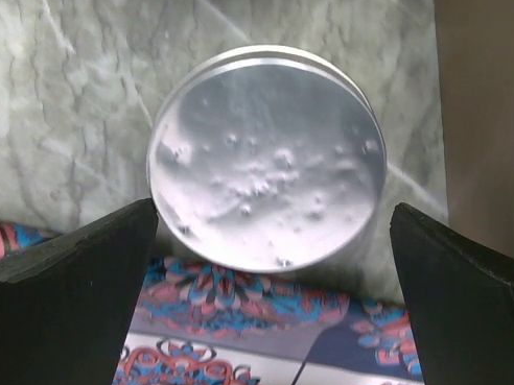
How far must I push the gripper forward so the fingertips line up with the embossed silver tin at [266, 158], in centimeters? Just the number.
1.0
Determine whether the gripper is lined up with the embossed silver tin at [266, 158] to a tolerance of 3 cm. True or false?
true
